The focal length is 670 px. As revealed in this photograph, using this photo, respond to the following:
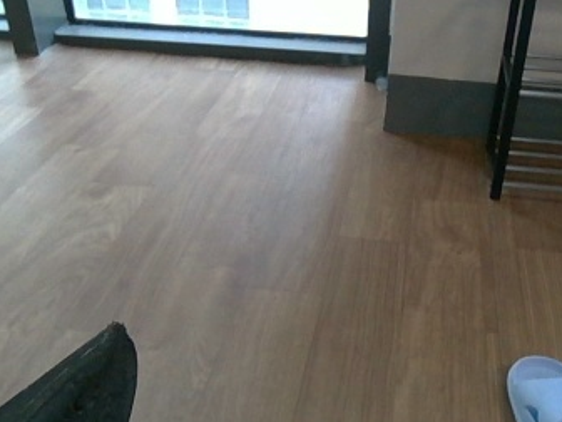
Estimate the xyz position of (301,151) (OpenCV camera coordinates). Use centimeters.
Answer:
(4.0, -10.8, 122.5)

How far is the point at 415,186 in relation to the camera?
1.102 meters

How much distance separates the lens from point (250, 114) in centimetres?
136.8

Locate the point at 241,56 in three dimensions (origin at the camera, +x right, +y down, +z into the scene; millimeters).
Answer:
(-92, -374, 1628)

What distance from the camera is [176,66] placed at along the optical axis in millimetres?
1611

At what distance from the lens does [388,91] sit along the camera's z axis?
1226 mm

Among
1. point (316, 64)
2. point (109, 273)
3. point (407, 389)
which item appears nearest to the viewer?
point (407, 389)

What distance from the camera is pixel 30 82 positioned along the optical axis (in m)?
1.571

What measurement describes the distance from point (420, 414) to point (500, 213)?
0.420 metres

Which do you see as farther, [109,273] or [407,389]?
[109,273]

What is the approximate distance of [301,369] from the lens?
2.566 ft

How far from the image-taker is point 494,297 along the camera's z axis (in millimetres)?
863

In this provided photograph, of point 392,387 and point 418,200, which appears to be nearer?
point 392,387

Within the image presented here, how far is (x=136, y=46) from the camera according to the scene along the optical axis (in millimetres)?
1698

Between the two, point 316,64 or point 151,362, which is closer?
point 151,362

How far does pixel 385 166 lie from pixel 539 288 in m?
0.381

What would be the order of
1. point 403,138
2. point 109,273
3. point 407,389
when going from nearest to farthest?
point 407,389 → point 109,273 → point 403,138

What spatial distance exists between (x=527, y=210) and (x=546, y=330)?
10.73 inches

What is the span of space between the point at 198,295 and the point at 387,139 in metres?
0.524

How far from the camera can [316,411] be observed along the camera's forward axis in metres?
0.729

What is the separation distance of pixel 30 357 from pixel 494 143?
0.815 meters

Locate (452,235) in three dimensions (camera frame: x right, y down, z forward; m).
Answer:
(0.257, 0.036, 0.982)

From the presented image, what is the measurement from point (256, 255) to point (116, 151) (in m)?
0.435
